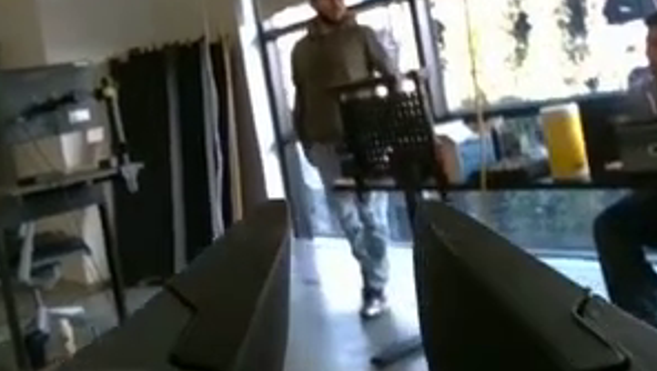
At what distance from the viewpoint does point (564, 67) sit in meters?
3.61

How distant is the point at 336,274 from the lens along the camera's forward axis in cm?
467.8

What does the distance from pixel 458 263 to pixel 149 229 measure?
4913 millimetres

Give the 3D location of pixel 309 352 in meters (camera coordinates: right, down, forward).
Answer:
(-0.093, 0.769, 3.450)

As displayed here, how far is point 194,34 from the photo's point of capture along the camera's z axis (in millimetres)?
4896

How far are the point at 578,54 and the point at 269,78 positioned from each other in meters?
2.36

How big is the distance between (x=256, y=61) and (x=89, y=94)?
2134mm

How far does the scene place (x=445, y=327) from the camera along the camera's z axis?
0.320 ft

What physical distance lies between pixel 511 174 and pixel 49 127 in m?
2.01

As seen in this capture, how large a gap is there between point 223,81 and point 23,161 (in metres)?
2.13

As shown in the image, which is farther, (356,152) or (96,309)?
(96,309)

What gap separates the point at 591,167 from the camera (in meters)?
2.23

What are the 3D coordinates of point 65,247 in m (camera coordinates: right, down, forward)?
(-1.520, 0.356, 4.134)

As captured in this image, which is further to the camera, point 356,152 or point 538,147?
point 356,152

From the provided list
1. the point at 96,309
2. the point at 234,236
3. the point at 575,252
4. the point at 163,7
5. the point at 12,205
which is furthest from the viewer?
the point at 163,7

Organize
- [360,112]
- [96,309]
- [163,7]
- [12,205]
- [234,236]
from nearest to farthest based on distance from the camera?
[234,236] < [360,112] < [12,205] < [96,309] < [163,7]

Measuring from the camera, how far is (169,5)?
4.79 meters

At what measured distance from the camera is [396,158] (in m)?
2.73

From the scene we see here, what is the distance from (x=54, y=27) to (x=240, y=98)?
54.98 inches

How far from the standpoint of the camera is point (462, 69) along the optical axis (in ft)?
13.20

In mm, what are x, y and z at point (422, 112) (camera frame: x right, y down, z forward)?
(332, -263, 2563)

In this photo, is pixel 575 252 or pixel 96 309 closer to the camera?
pixel 575 252

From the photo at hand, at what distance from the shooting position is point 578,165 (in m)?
2.24
